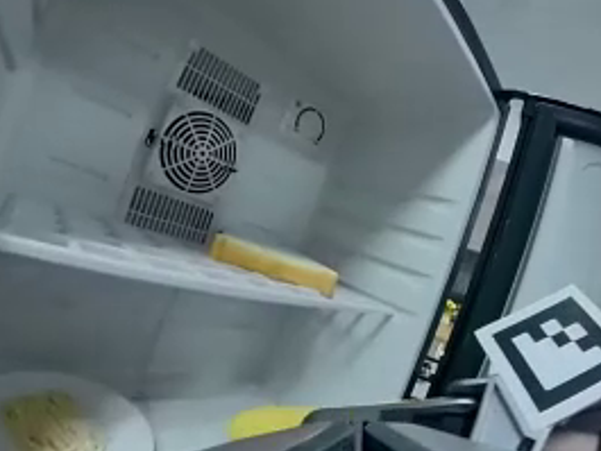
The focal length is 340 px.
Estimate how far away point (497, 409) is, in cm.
14.0
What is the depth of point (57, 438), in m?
0.173
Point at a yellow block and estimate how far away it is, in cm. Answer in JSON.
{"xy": [282, 266], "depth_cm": 27.3}
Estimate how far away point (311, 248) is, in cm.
42.6
